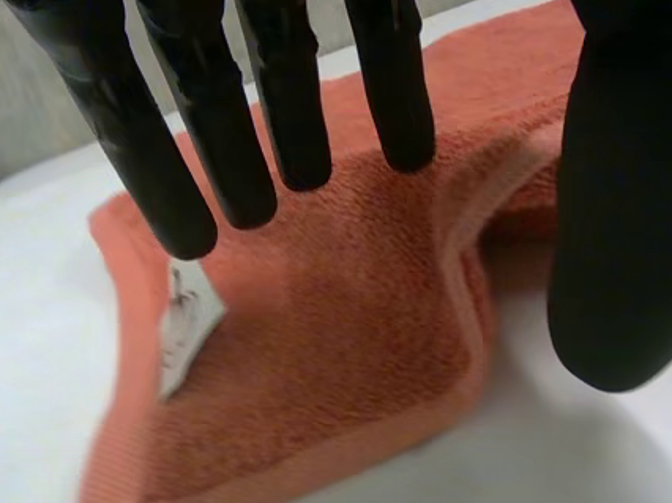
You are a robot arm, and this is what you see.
Out of the surface at (22, 484) and the surface at (24, 423), the one further from the camera is the surface at (24, 423).
Between the surface at (78, 391) and the surface at (74, 283), the more distant from the lens is the surface at (74, 283).
The surface at (11, 415) is at a depth of 212 mm.
Taking depth into account, the surface at (22, 484) and the surface at (24, 423) are 35 mm apart.
The distance from the camera to the surface at (87, 360) comes out to 229 mm.
The estimated depth of the surface at (92, 278) from the camera is 306 mm.
The surface at (92, 278) and the surface at (78, 391) sit about 105 mm from each other.
